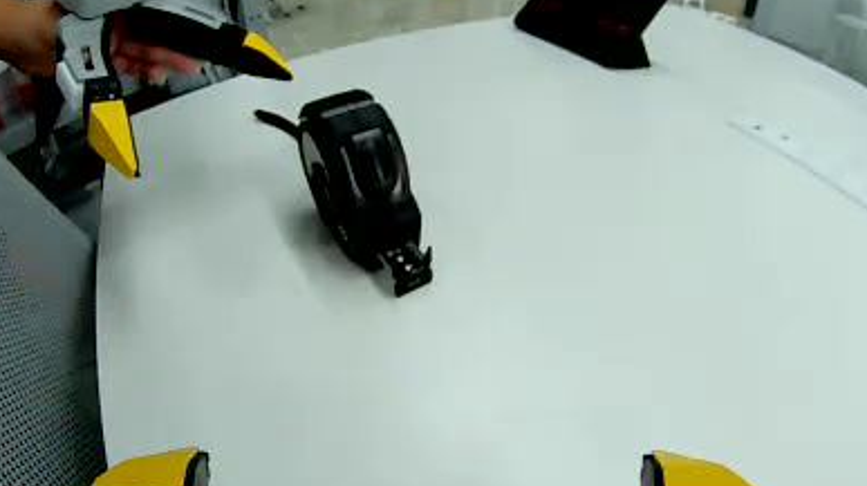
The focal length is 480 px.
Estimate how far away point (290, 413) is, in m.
0.195
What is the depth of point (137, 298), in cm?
25.4
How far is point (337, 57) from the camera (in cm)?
58.6
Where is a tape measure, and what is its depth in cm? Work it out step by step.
Position in the image: (368, 175)
Endpoints: (314, 102), (427, 285)
Size in the image = √((427 − 314)² + (285 − 102)²) = 215 px
Physical size ≈ 11.7 cm
Depth = focal length × physical size ÷ size in the image = 480 × 11.7 ÷ 215 = 26.1 cm
